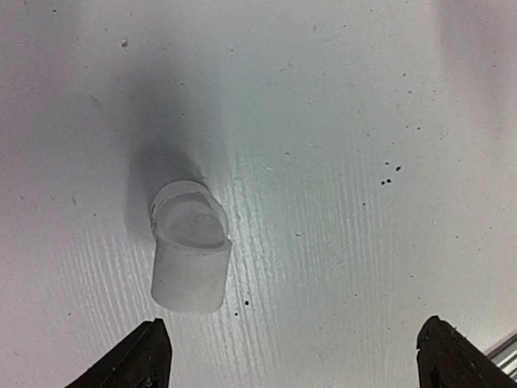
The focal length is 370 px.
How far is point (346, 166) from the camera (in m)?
0.229
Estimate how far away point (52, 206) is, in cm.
16.1
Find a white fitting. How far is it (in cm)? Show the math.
Pixel: (190, 221)
Edges: (156, 246), (231, 246)
Size in pixels = 231 - 156 = 75 px
Real size ≈ 3.2 cm
Distance from the camera = focal length * real size / size in pixels = 370 * 3.2 / 75 = 15.8 cm
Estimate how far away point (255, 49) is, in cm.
19.8
